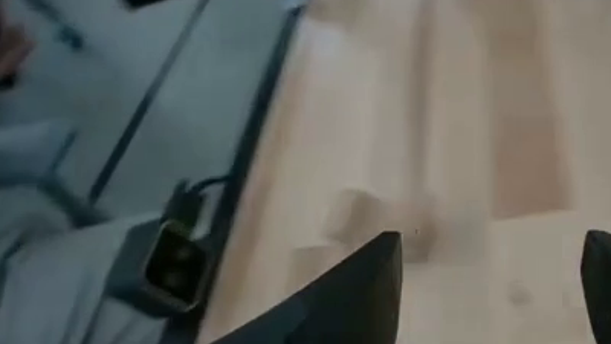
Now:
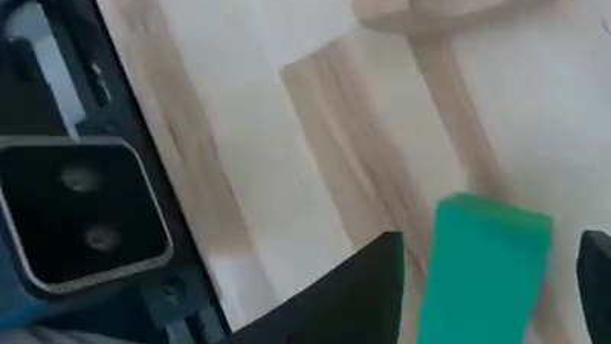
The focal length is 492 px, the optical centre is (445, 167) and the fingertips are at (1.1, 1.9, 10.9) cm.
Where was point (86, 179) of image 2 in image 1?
[184, 255]
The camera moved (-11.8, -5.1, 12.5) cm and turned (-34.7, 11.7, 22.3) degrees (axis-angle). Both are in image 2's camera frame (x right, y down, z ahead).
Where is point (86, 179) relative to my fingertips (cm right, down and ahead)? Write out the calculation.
Match in image 1: (184, 255)
Lens distortion: small
With the camera's turn undone = (184, 255) rotated by (34.7, -11.7, -22.3) degrees = (35, 77)
Disparity in y = 77 - 179 = -102 px
Pixels from centre = 77 - 167 = -90 px
Depth = (focal length × move down - pixels from centre × move ahead) / disparity = (492 × (-5.1) - (-90) × 12.5) / (-102) = (-2509.2 - (-1125)) / (-102) = -1384.2 / (-102) = 13.6 cm
Right of the camera ≈ -10.1 cm
Down from the camera ≈ 0.3 cm
From the fingertips = (right, down, depth) - fingertips = (-10.1, 0.3, 13.6) - (1.1, 1.9, 10.9) = (-11.2, -1.6, 2.7) cm
Is that point where the fingertips would close? no
